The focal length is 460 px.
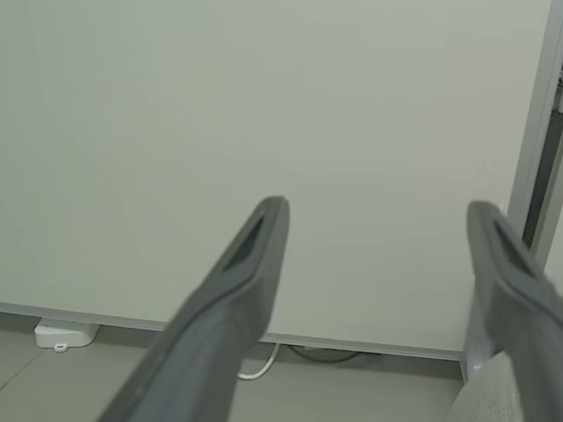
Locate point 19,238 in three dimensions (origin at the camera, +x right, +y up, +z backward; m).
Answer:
(-0.408, -0.042, -0.819)

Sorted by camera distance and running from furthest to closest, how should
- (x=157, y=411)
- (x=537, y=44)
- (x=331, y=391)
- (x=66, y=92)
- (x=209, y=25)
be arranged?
(x=331, y=391) → (x=66, y=92) → (x=209, y=25) → (x=537, y=44) → (x=157, y=411)

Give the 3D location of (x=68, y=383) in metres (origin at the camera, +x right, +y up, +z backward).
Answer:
(-0.338, -0.278, -0.826)

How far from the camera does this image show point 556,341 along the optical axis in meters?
0.065

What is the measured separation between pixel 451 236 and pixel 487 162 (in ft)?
0.404

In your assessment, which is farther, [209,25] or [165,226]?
[165,226]

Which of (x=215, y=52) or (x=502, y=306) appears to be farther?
(x=215, y=52)

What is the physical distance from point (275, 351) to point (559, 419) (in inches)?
32.27

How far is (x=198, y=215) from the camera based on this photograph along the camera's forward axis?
72.1 centimetres

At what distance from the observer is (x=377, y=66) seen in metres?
0.560

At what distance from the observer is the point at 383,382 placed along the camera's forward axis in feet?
2.542

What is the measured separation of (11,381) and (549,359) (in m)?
0.933

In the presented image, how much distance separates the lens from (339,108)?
59.7 centimetres

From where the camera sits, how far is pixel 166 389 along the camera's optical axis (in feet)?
0.225

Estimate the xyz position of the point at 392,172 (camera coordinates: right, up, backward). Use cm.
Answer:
(15.3, 5.3, -61.7)

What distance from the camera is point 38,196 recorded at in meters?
0.773

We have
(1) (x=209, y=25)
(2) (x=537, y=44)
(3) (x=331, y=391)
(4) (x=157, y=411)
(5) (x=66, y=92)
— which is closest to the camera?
(4) (x=157, y=411)

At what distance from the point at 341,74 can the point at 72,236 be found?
19.62 inches

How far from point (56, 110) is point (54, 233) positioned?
0.665 feet

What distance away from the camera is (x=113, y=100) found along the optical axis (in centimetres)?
67.3

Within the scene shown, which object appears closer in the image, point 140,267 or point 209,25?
point 209,25

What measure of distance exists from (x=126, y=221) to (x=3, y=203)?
0.652 ft

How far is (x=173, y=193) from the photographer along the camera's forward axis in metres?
0.713
